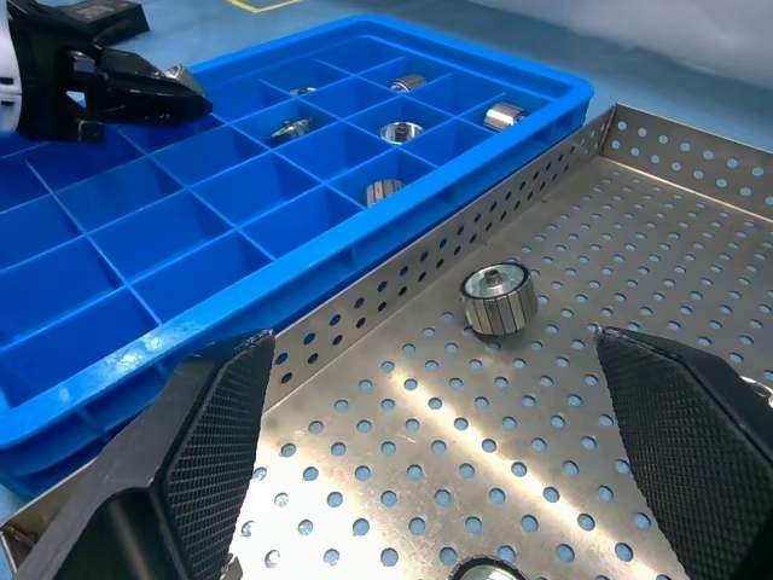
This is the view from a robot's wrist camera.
- the roller near (x=498, y=297) est. width: 0.036 m
- distance camera to the roller near (x=498, y=297): 0.234 m
